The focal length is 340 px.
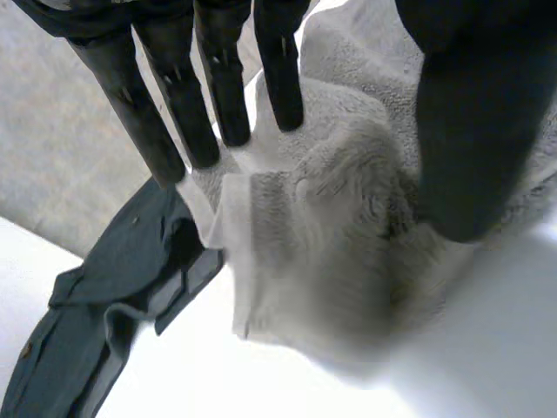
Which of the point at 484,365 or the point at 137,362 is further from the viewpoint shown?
the point at 137,362

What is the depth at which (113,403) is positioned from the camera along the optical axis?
306 millimetres

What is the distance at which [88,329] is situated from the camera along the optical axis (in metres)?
0.384

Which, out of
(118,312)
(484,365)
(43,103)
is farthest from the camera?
(43,103)

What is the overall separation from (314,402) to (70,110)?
2.212ft

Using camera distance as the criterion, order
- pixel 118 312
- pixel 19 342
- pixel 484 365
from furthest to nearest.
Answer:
pixel 19 342
pixel 118 312
pixel 484 365

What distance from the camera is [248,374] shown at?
21.5 centimetres

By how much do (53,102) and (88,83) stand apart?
7.1 cm

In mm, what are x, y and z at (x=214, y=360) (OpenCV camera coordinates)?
(-47, 107, 246)

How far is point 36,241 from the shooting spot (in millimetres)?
675

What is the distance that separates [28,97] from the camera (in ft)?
1.964

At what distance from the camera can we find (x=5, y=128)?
23.78 inches

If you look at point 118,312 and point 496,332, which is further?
point 118,312

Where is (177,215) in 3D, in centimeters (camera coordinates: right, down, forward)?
(-10.1, 0.4, 33.7)

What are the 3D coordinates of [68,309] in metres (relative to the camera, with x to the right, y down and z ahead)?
(-0.248, 0.115, 0.398)

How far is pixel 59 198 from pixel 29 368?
405 millimetres

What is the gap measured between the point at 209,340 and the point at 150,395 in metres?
0.073

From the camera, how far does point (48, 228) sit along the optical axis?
0.692 metres

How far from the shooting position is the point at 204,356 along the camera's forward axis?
25.7 cm

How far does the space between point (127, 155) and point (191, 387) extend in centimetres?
56.9

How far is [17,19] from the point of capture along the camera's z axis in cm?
55.8

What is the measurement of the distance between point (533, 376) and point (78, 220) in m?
0.779

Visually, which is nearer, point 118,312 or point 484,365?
point 484,365
